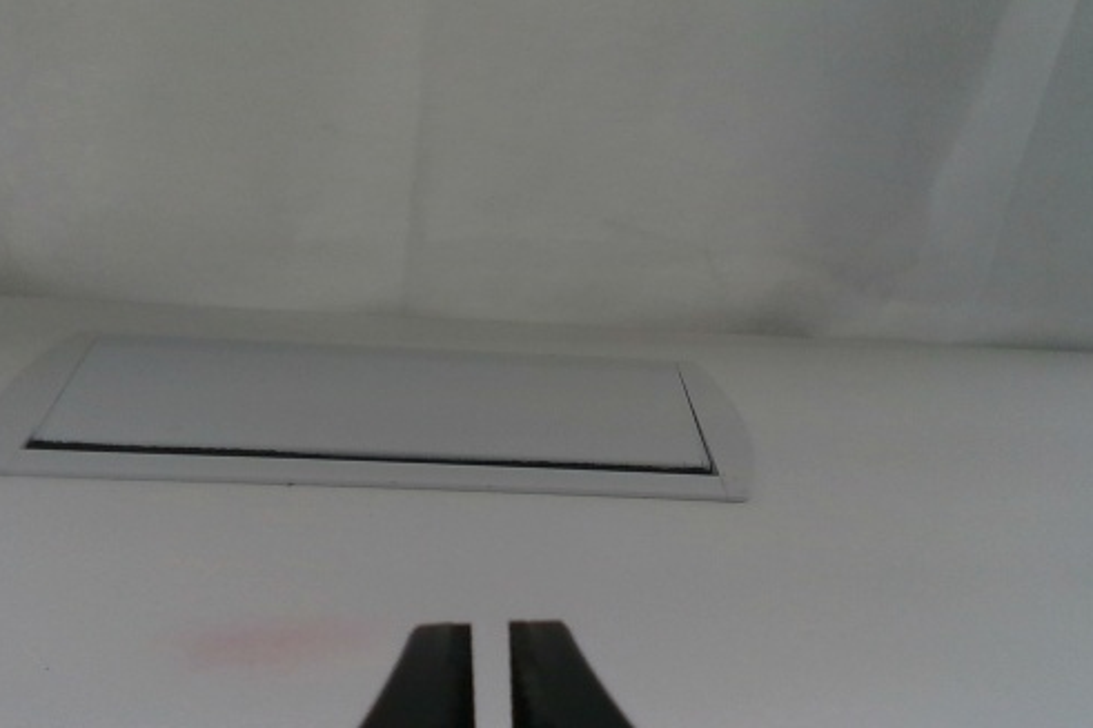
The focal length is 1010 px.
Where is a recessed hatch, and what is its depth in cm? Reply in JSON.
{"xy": [134, 406], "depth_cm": 46.4}
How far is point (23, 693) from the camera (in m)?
0.319
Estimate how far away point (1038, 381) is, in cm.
56.1
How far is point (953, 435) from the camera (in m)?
0.510
